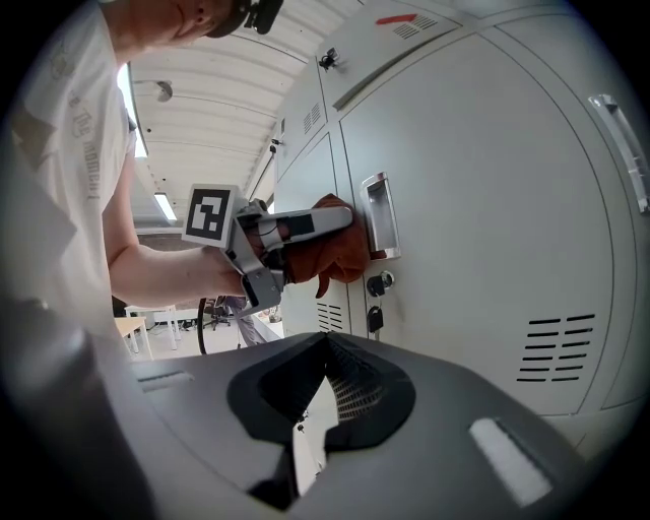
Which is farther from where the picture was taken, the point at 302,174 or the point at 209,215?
the point at 302,174

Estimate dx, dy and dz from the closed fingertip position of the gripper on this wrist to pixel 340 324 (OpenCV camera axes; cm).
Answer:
(3.0, 5.2, 12.8)

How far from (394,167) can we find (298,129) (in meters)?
0.35

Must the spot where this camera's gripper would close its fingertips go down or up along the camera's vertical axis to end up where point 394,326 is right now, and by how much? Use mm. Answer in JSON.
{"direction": "down", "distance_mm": 26}

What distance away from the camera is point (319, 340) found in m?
0.09

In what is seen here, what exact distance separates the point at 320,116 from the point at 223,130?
2.16 metres

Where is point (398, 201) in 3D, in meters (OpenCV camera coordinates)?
(0.080, -0.064, 0.156)

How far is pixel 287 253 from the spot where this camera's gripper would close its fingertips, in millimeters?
97

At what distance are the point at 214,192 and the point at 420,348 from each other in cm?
26.9

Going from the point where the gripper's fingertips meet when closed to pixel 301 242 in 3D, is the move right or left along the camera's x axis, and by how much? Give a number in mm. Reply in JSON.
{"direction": "left", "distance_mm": 22}

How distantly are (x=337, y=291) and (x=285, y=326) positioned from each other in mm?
271

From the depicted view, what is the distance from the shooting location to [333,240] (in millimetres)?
175

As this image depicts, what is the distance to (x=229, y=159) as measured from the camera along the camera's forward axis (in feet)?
6.36

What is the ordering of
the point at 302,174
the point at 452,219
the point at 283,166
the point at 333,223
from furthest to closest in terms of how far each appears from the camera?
the point at 283,166
the point at 302,174
the point at 333,223
the point at 452,219

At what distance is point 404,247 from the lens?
153 mm

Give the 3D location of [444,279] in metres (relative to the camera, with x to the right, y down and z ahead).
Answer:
(0.110, 0.019, 0.122)

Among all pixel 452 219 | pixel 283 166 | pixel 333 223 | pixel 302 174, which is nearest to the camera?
pixel 452 219

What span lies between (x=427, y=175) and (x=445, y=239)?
6.8cm

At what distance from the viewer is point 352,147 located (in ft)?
0.66

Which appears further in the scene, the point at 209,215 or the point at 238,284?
the point at 238,284

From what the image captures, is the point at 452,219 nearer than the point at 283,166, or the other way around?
the point at 452,219

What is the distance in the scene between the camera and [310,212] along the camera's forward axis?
0.528ft

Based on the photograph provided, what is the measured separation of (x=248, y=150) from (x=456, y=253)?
269.9 cm

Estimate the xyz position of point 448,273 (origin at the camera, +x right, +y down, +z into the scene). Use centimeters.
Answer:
(11.2, 1.3, 11.9)

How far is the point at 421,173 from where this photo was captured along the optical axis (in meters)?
0.13

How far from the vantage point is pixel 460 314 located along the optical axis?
4.27 inches

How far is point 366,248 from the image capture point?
18.2 centimetres
